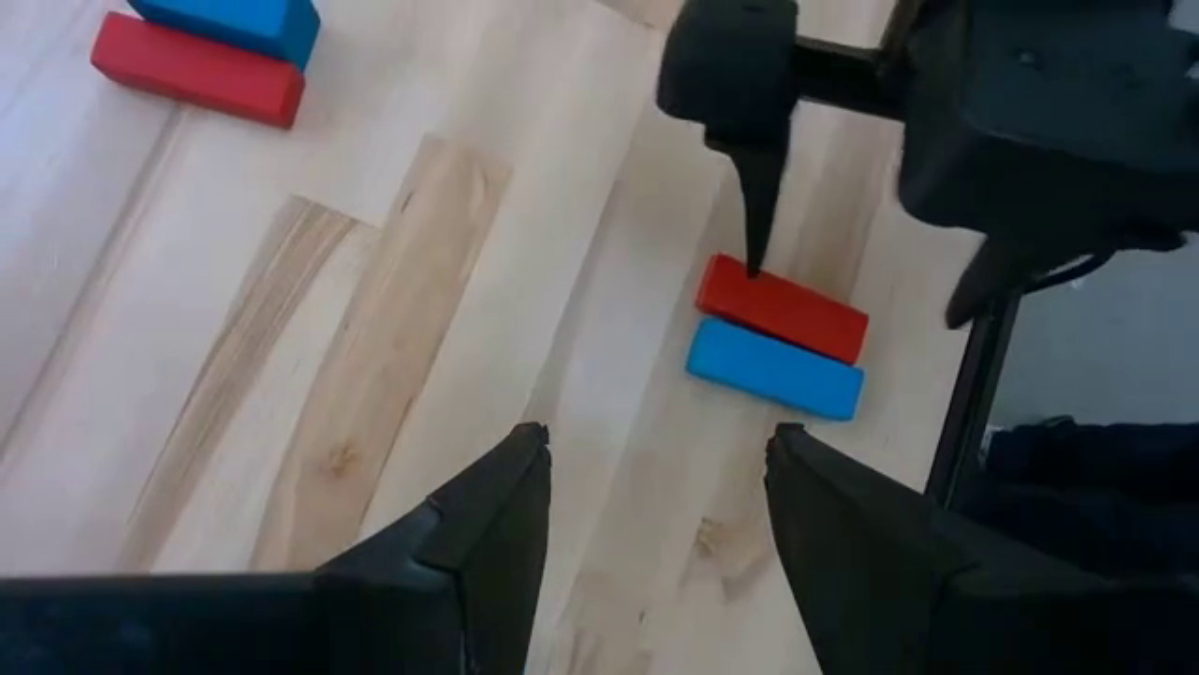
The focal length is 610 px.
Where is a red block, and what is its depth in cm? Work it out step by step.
Pixel: (784, 308)
Edge pixels: (701, 279), (864, 336)
Apparent size = sqrt((864 - 701)**2 + (336 - 279)**2) = 173 px
Actual size ~ 7.8 cm
Depth = focal length * actual size / apparent size = 610 * 7.8 / 173 = 27.5 cm
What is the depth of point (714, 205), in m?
0.285
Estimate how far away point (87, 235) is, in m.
0.249
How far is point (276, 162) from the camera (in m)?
0.261
